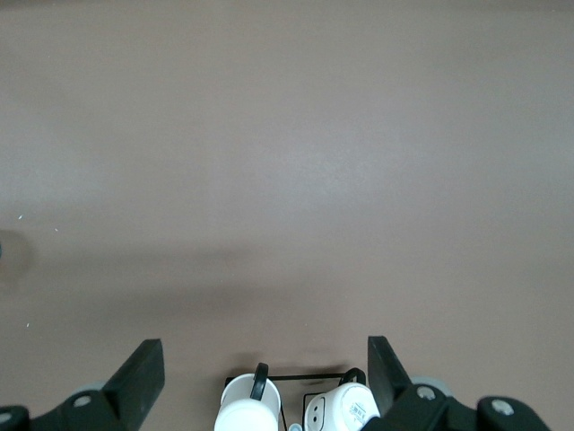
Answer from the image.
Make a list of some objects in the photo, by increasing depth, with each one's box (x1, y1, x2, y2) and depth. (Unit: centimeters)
1. white mug: [214, 364, 281, 431], 46.4 cm
2. white mug: [304, 369, 380, 431], 47.6 cm

